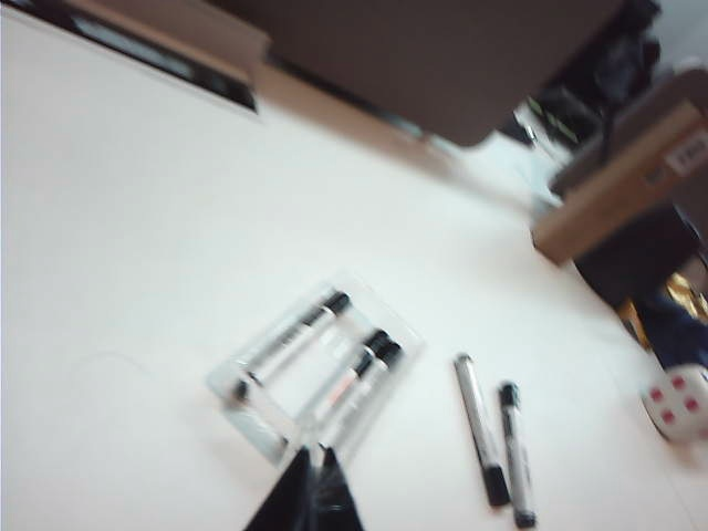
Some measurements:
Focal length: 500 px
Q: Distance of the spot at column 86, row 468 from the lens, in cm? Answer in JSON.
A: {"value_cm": 25.7}
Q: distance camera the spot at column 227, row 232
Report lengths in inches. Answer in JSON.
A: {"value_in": 16.9}
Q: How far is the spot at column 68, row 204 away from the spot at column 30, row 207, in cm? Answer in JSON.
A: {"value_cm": 2.4}
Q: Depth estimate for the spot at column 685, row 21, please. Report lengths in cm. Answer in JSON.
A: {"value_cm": 289.2}
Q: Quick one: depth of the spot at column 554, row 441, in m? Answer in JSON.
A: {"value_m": 0.515}
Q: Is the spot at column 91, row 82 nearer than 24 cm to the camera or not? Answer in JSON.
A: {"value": false}
